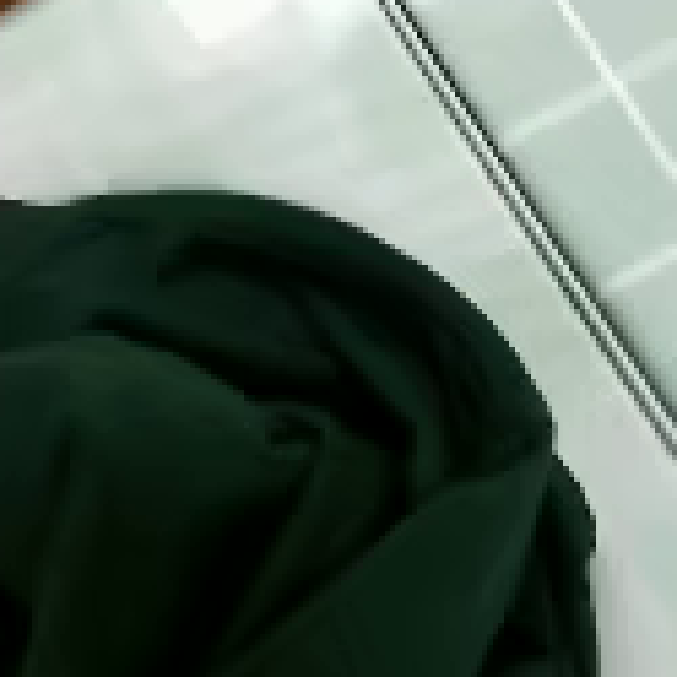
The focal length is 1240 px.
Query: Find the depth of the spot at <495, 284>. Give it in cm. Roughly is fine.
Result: 34 cm
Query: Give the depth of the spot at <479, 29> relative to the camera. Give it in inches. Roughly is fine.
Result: 14 in
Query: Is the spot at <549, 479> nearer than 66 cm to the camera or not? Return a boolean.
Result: true
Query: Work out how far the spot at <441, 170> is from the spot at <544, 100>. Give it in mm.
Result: 34 mm
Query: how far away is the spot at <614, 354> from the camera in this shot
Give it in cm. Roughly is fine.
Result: 33 cm
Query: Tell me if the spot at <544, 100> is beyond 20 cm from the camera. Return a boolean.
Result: true
